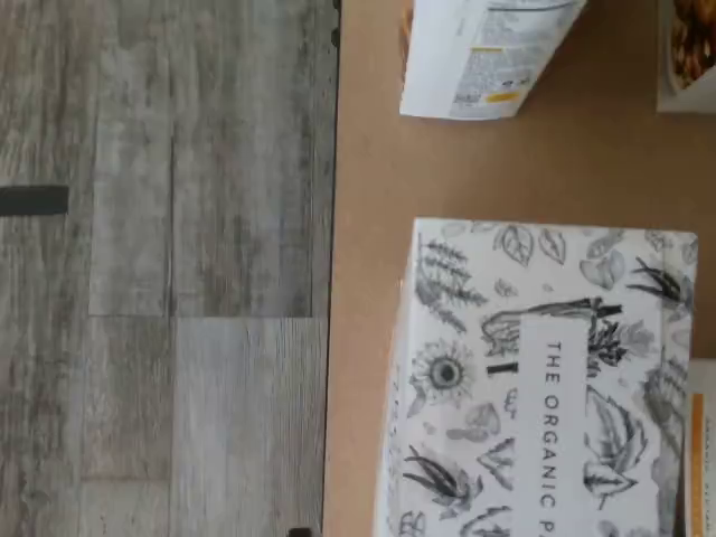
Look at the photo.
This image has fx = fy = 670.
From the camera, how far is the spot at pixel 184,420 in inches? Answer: 15.9 in
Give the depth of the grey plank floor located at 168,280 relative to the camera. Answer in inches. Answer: 16.2 in
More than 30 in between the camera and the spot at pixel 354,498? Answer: no
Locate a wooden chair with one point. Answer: wooden chair not visible
